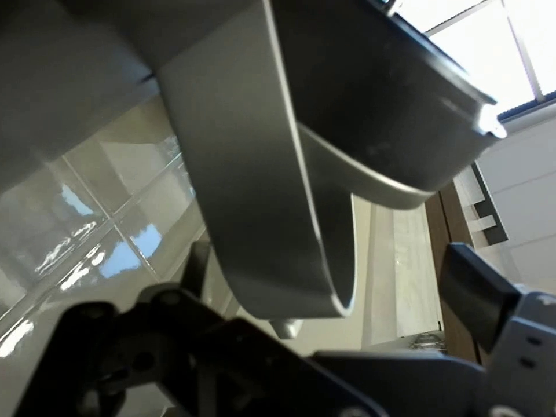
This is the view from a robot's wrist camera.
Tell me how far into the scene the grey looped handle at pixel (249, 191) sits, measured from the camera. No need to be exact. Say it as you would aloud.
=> thirteen centimetres
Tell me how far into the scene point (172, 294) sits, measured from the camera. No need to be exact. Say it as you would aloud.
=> eleven centimetres
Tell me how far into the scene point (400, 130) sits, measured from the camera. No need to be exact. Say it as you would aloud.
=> thirteen centimetres
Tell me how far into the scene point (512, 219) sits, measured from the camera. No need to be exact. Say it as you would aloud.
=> two hundred fifty-nine centimetres
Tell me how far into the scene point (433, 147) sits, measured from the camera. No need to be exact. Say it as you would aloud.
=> fourteen centimetres
